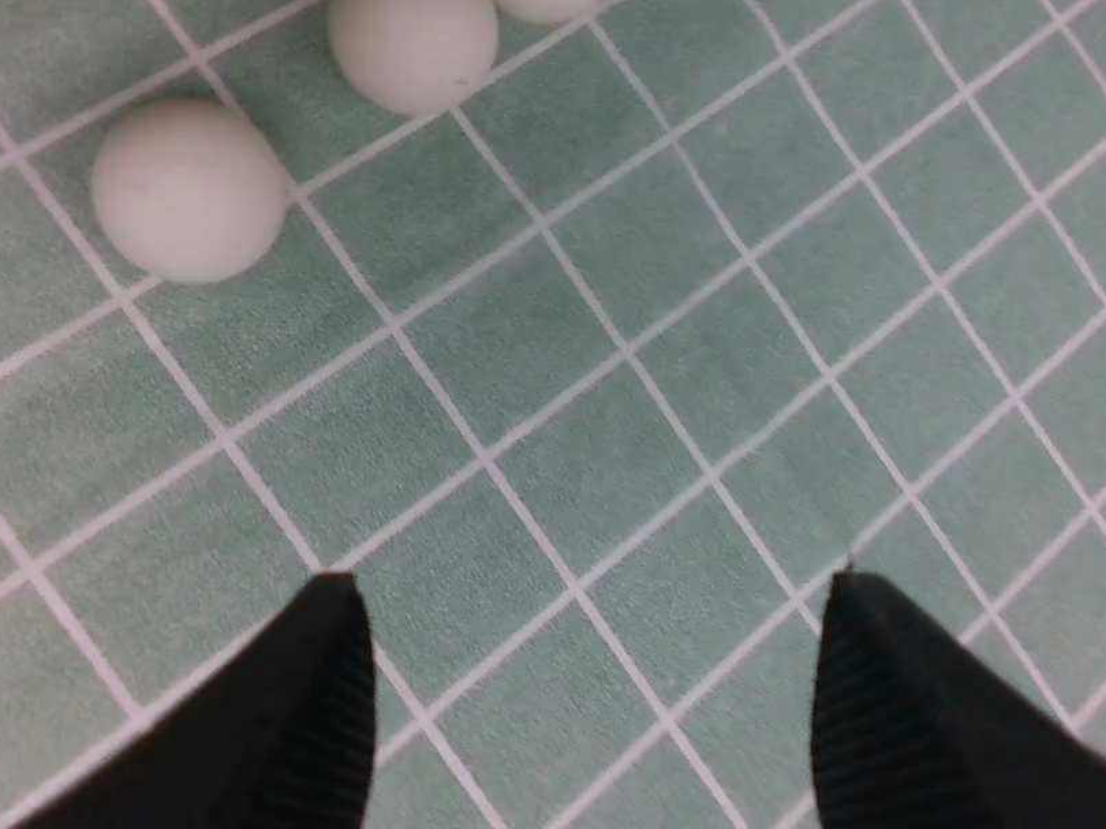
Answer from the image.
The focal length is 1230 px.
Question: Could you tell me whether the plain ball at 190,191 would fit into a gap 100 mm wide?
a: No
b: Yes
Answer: b: Yes

